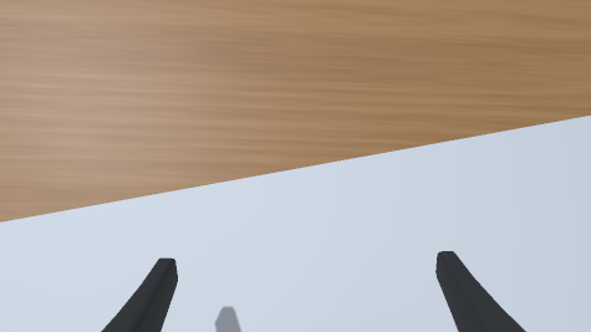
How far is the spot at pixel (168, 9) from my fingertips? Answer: 4.7 in.
